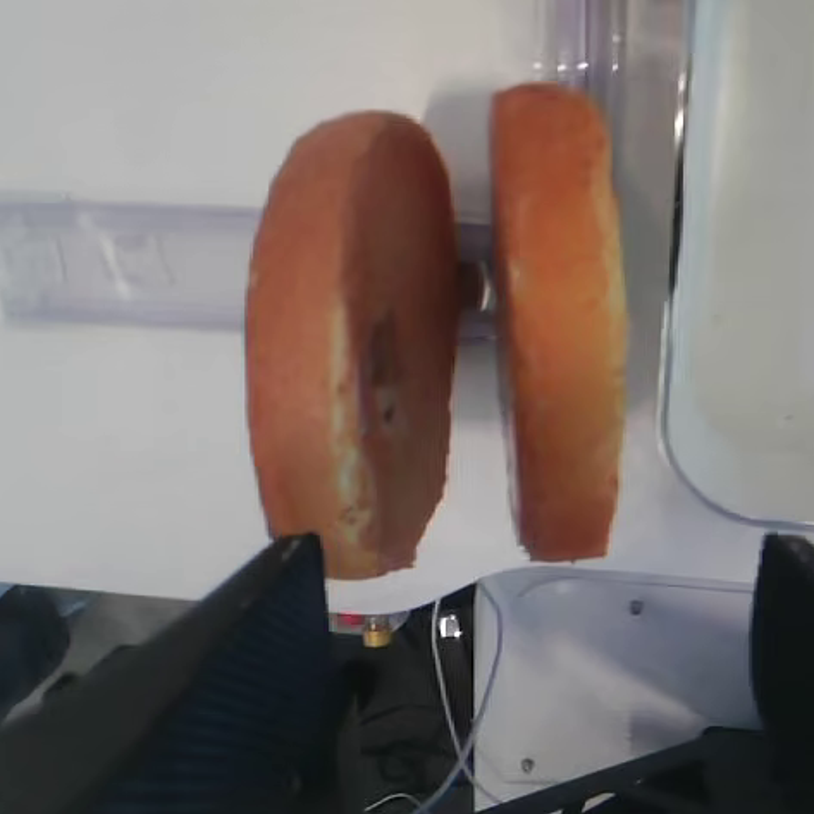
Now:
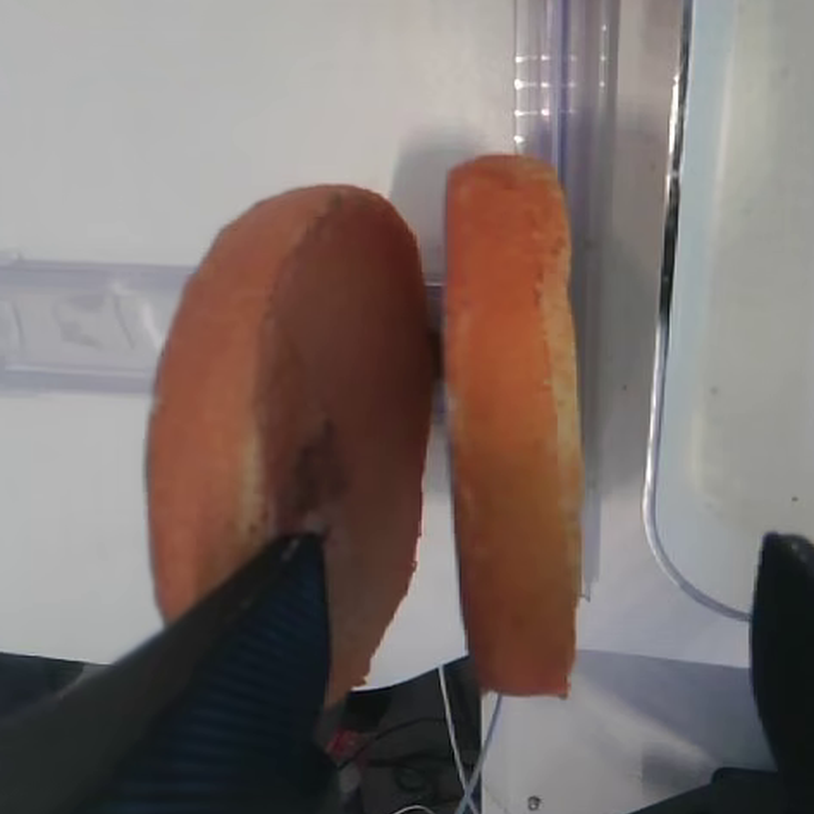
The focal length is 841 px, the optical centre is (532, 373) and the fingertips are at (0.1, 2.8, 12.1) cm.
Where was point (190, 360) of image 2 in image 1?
[282, 241]
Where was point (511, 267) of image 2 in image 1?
[561, 160]
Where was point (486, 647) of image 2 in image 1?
[539, 496]
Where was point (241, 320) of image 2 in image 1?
[327, 205]
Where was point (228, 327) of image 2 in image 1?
[315, 211]
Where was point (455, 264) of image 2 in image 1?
[508, 160]
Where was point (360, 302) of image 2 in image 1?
[409, 215]
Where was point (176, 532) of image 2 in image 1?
[274, 389]
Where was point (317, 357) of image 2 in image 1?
[381, 253]
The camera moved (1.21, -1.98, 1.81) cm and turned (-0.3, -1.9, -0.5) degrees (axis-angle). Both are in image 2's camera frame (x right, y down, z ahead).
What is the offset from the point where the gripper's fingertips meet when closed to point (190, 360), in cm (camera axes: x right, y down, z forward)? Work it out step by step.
Match in image 1: (282, 241)
Lens distortion: small
Corrected for the turn = (282, 241) rotated by (0.3, 1.9, 0.5) degrees = (313, 236)
Shift in y = 236 - 360 = -124 px
Pixels from centre = 236 - 373 = -137 px
Depth = (focal length * move down - pixels from centre * move ahead) / shift = (841 * (-1.98) - (-137) * 1.81) / (-124) = (-1665.18 - (-247.97)) / (-124) = -1417.21 / (-124) = 11.4 cm
Right of the camera = (x - centre x) * depth / focal length = (190 - 532) * 11.4 / 841 = -4.6 cm
Down from the camera = (y - centre y) * depth / focal length = (360 - 373) * 11.4 / 841 = -0.2 cm
From the fingertips = (right, down, depth) - fingertips = (-4.6, -0.2, 11.4) - (0.1, 2.8, 12.1) = (-4.7, -3.0, -0.7) cm
Would closing now pinch that exact spot? no
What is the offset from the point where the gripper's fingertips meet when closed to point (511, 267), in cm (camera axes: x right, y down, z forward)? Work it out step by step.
Match in image 1: (561, 160)
Lens distortion: small
Corrected for the turn = (561, 160) rotated by (0.3, 1.9, 0.5) degrees = (591, 155)
Shift in y = 155 - 267 = -112 px
Pixels from centre = 155 - 373 = -218 px
Depth = (focal length * move down - pixels from centre * move ahead) / shift = (841 * (-1.98) - (-218) * 1.81) / (-112) = (-1665.18 - (-394.58)) / (-112) = -1270.6 / (-112) = 11.3 cm
Right of the camera = (x - centre x) * depth / focal length = (511 - 532) * 11.3 / 841 = -0.3 cm
Down from the camera = (y - centre y) * depth / focal length = (267 - 373) * 11.3 / 841 = -1.4 cm
From the fingertips = (right, down, depth) - fingertips = (-0.3, -1.4, 11.3) - (0.1, 2.8, 12.1) = (-0.4, -4.2, -0.8) cm
Would closing now pinch that exact spot? no
